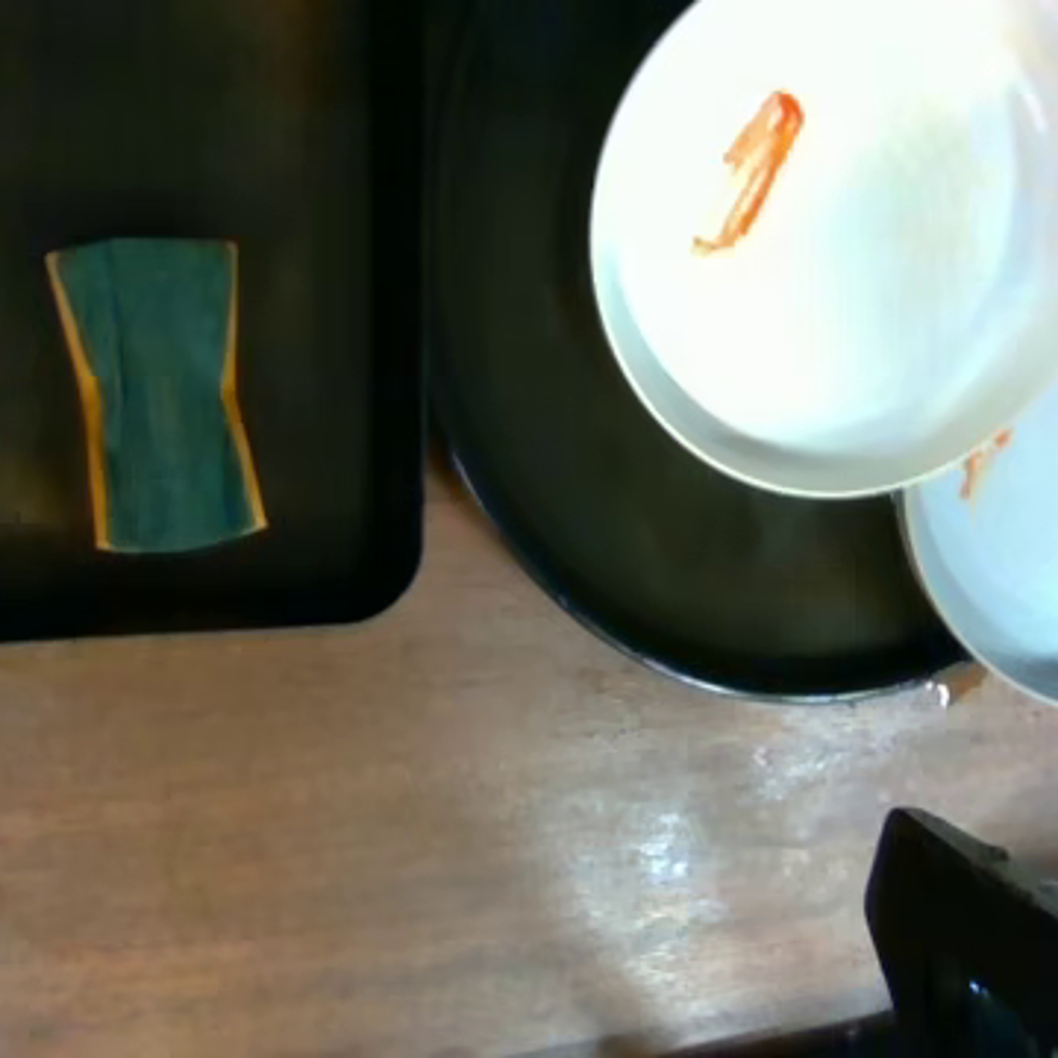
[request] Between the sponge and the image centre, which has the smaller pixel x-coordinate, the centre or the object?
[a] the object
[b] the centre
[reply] a
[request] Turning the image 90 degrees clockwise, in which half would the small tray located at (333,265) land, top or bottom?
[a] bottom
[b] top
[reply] b
